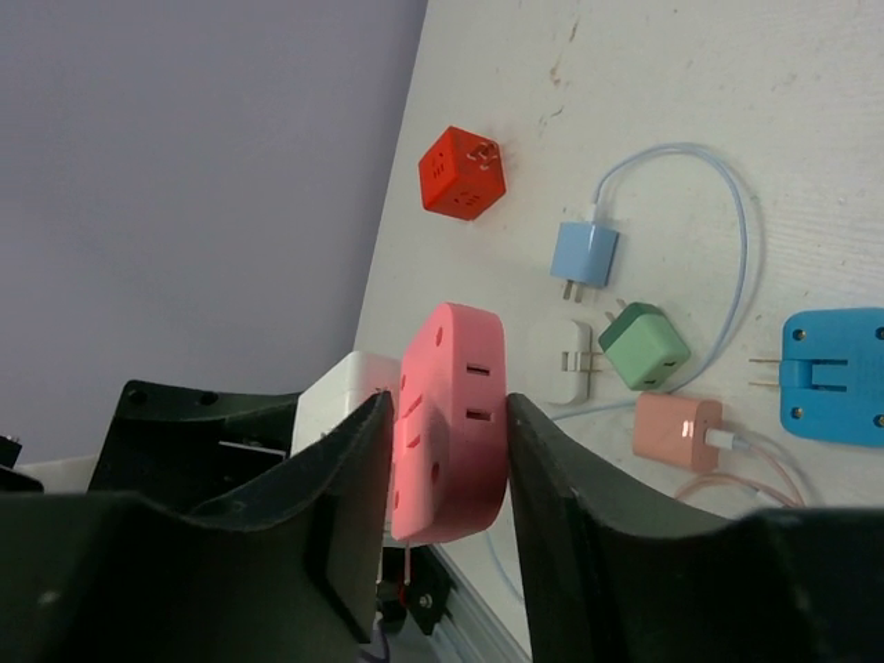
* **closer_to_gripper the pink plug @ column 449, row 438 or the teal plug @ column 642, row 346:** the pink plug
